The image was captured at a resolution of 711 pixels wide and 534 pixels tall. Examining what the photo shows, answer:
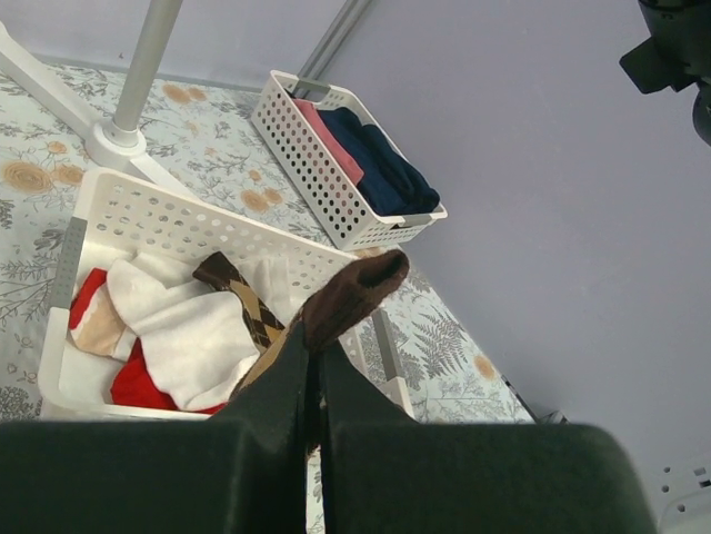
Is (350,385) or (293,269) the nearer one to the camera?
(350,385)

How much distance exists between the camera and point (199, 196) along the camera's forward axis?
0.561 meters

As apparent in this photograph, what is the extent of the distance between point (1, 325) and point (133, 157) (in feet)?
0.759

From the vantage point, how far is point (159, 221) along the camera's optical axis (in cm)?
42.4

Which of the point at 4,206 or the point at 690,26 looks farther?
the point at 4,206

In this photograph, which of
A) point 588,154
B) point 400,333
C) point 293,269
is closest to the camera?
point 293,269

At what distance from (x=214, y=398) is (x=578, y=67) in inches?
25.94

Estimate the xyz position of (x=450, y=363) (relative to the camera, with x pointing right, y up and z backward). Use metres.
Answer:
(0.132, -0.135, -0.678)

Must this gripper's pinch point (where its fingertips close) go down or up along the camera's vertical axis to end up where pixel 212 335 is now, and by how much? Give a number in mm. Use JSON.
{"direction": "down", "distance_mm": 37}

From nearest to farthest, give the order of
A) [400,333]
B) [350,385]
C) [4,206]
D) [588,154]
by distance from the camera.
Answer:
[350,385] < [4,206] < [400,333] < [588,154]

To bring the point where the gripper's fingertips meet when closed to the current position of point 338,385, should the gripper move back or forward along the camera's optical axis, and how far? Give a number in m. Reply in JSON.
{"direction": "back", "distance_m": 0.054}

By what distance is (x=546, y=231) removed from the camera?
2.476ft

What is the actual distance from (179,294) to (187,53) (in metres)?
0.459

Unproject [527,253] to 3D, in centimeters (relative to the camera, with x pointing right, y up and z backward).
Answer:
(27.0, 2.2, -77.5)

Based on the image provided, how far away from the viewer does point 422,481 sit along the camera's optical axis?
3.2 cm

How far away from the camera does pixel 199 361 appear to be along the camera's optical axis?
1.258ft

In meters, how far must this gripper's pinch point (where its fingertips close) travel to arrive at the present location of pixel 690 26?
0.210

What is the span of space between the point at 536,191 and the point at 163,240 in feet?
1.840

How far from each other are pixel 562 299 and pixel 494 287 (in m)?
0.104

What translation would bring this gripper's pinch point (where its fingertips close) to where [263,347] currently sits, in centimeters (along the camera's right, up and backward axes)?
(-7.6, -5.7, -30.4)

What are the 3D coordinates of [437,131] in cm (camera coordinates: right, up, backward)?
(13.6, 22.8, -81.8)

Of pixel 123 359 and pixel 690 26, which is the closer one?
pixel 690 26

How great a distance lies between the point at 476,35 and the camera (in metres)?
0.758

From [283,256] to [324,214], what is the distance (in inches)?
7.66

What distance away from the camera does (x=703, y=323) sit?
668 millimetres

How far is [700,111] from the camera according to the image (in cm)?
26.5

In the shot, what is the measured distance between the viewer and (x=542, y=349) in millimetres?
789
